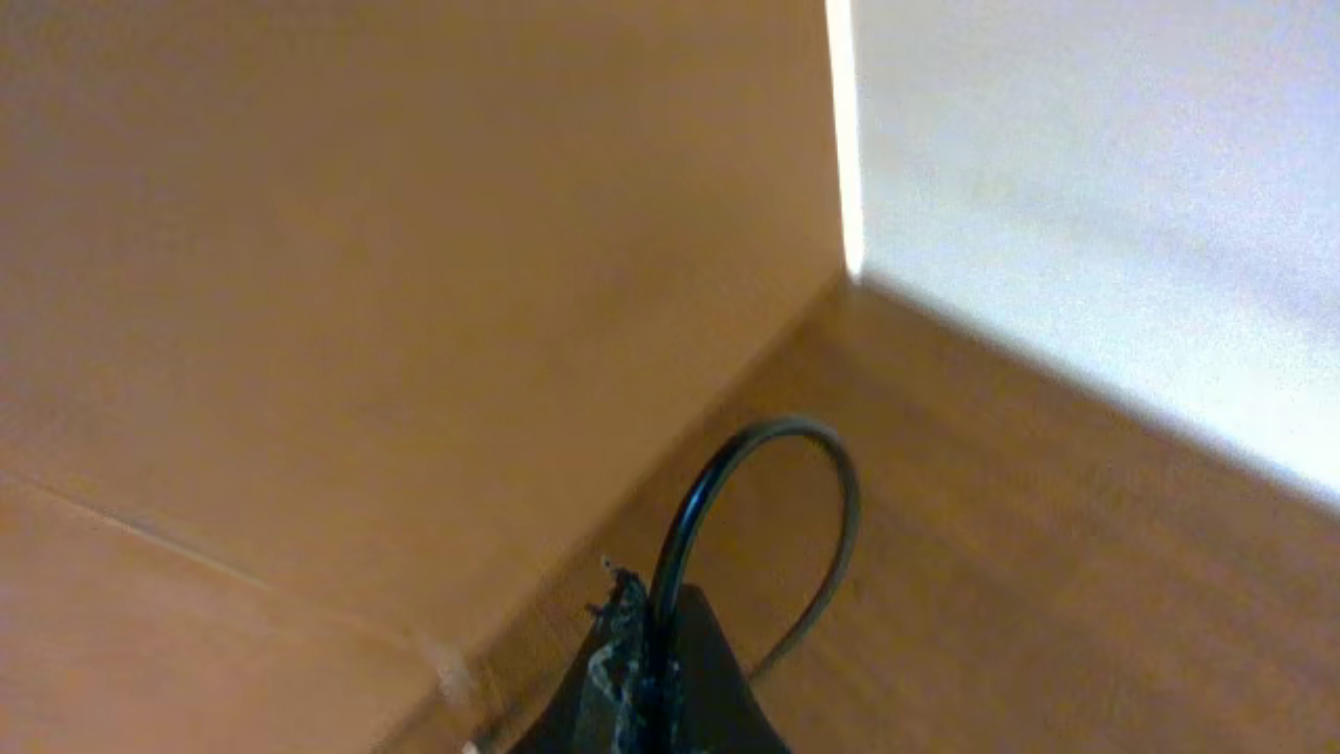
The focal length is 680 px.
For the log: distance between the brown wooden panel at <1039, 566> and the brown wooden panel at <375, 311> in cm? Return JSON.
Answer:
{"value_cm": 40.0}
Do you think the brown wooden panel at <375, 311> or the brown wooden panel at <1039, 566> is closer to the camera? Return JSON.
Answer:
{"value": "brown wooden panel at <375, 311>"}
